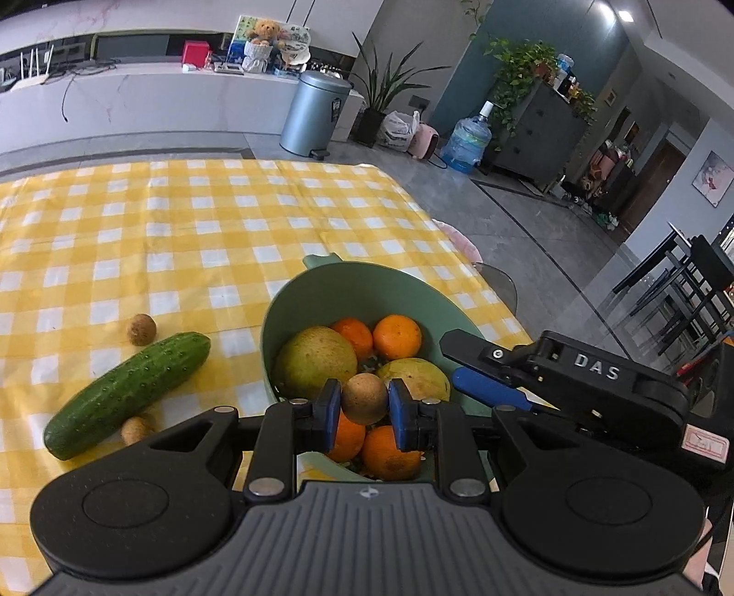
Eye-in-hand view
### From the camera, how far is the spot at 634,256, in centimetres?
317.7 cm

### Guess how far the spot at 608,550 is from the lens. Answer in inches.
1.4 in

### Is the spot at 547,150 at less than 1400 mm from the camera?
no

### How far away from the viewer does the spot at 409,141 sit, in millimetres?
2006 mm

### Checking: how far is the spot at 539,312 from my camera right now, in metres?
1.419 m

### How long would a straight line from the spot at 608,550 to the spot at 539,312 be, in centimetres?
156.4 cm

